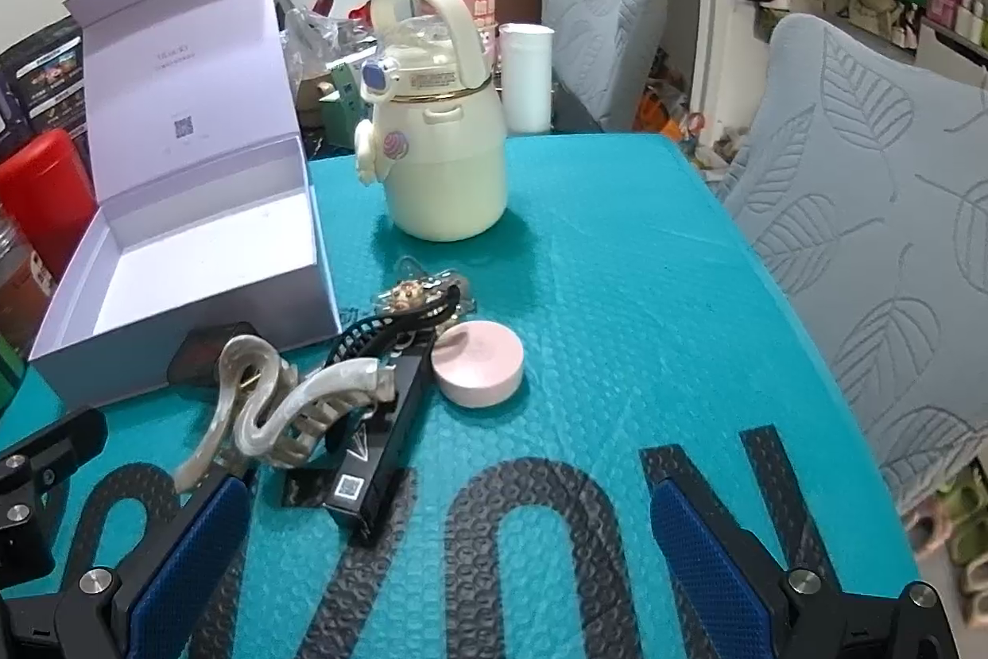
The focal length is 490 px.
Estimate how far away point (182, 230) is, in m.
0.425
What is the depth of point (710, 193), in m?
0.382
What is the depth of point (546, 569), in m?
0.196
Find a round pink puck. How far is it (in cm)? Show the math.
Position in the image: (475, 357)
Opposite edges: (432, 364), (522, 364)
Apparent span = 522 - 432 = 90 px
True span ≈ 4.7 cm
Distance from the camera = focal length × true span / apparent span = 490 × 4.7 / 90 = 25.6 cm
